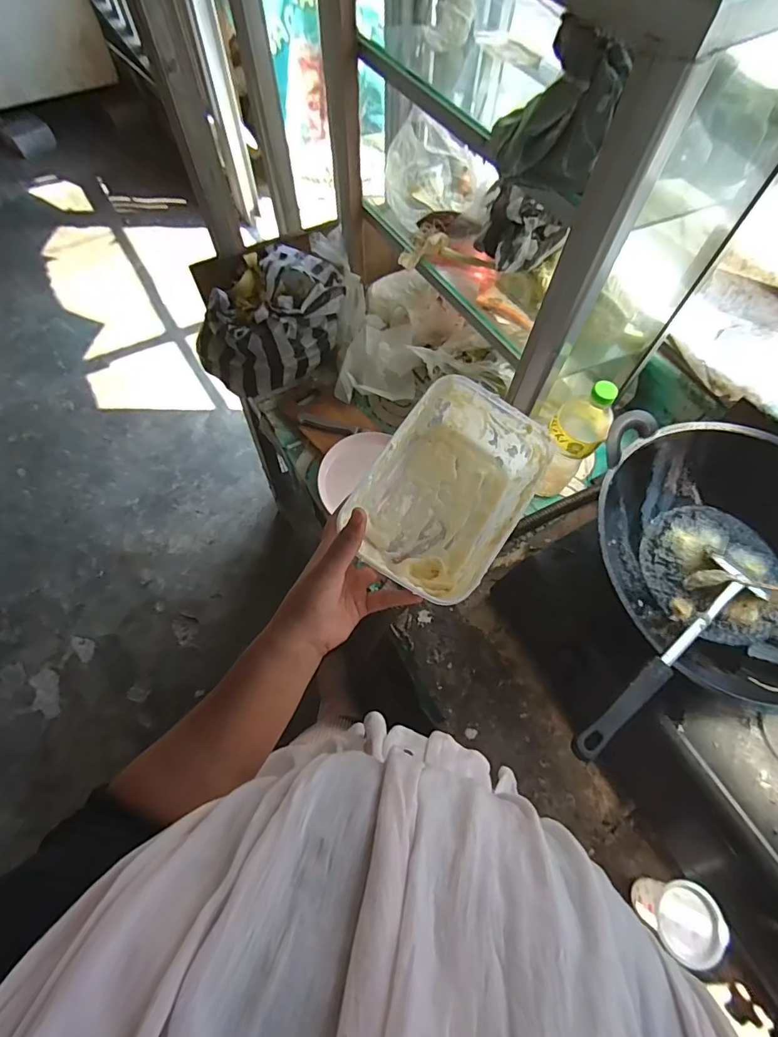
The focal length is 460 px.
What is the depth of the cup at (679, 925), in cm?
51.9
